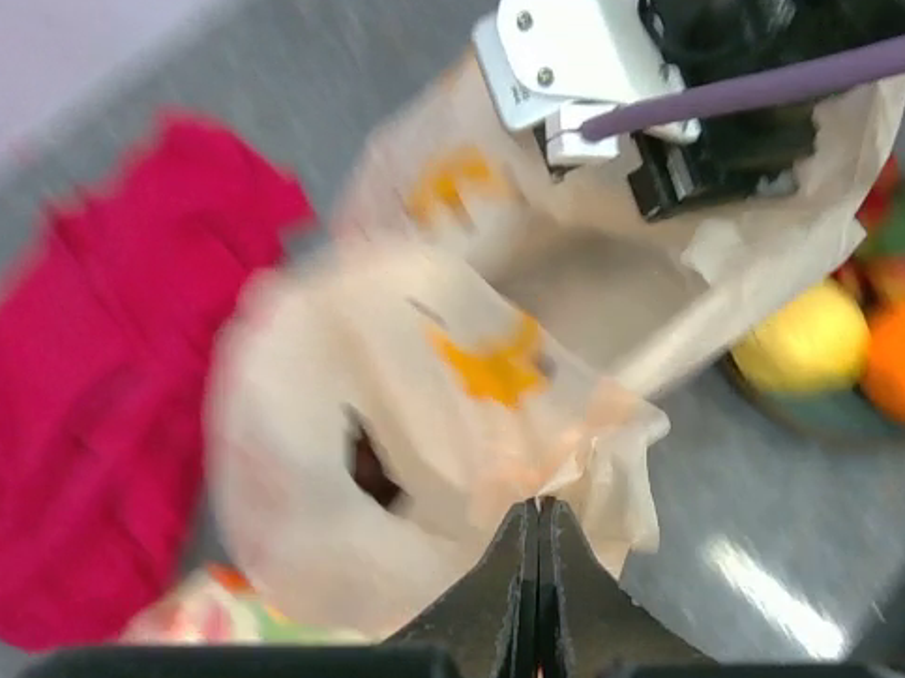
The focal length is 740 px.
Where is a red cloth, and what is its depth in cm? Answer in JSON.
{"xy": [70, 411], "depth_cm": 47.6}
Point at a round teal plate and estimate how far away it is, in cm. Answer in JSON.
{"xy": [840, 416], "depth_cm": 46.7}
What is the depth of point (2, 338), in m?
0.50
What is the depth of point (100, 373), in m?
0.48
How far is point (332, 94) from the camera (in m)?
0.58
